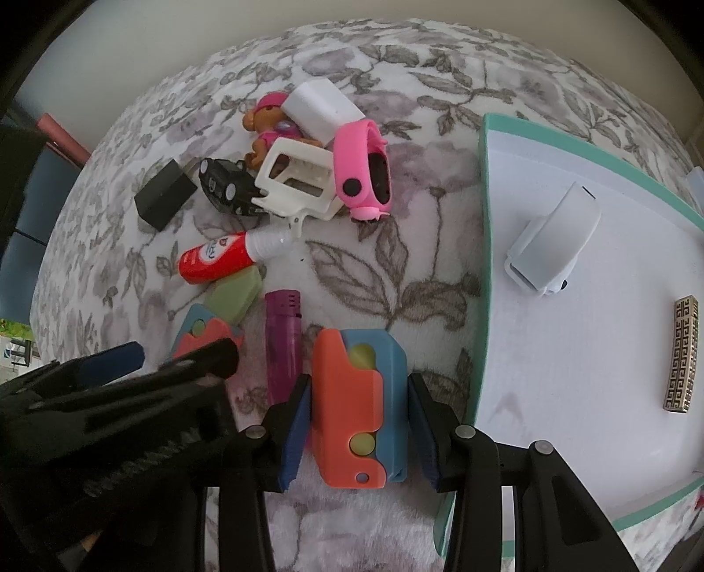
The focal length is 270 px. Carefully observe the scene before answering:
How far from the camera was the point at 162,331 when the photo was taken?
15.8 cm

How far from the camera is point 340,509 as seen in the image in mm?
114

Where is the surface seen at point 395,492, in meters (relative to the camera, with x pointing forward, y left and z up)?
(0.112, -0.019, -0.091)

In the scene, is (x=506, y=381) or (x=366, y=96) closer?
(x=506, y=381)

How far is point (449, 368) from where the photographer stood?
0.399 feet

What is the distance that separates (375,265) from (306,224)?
0.163 feet

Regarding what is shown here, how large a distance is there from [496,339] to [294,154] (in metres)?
0.142

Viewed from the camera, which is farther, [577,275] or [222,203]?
[222,203]

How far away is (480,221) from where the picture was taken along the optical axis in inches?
5.26

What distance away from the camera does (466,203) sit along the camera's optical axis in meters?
0.137

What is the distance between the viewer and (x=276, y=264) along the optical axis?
15.0cm

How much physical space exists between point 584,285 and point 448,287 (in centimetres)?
8.4

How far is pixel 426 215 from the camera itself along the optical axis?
5.51 inches

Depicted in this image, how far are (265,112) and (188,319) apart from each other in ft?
0.482

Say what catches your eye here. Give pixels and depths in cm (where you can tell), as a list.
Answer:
- brass patterned bar (681, 352)
- white clip-shaped case (551, 237): 8.4 cm

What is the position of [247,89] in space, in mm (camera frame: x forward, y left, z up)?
(207, 120, 243)

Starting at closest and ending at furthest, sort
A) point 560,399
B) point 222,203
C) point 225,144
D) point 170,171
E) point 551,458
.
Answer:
point 551,458
point 560,399
point 222,203
point 170,171
point 225,144

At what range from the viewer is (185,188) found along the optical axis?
172 mm
